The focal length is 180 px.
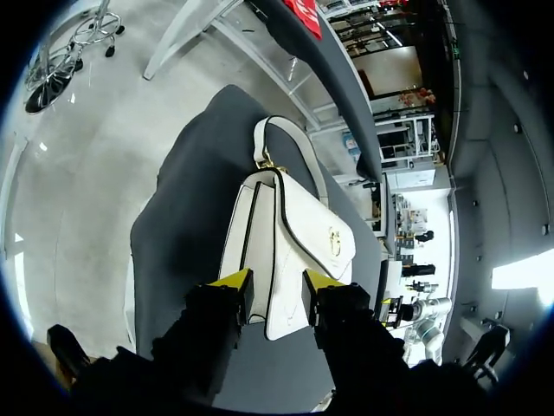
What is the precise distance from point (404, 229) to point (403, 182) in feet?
4.366

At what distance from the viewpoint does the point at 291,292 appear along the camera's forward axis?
0.126m

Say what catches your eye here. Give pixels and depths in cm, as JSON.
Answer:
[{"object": "handbag", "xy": [299, 230], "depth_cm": 14.0}]

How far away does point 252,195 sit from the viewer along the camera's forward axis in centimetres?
15.3

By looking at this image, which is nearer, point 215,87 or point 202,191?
point 202,191

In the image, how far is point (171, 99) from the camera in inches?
31.30

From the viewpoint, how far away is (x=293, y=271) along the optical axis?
0.431ft

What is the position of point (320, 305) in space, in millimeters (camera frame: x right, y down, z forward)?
(21, 48, 78)

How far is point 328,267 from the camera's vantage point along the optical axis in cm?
16.6

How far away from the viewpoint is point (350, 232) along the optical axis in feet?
0.817

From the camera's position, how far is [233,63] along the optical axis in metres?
1.149

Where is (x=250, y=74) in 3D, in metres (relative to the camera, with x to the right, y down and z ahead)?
(-0.231, -1.168, 1.306)

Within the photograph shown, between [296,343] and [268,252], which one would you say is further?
[296,343]

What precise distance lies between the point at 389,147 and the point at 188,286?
14.844 feet

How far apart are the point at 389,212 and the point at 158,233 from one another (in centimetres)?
203.6

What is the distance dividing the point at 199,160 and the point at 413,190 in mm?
5922

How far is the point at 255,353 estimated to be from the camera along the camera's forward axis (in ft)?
0.553

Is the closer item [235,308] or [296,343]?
[235,308]
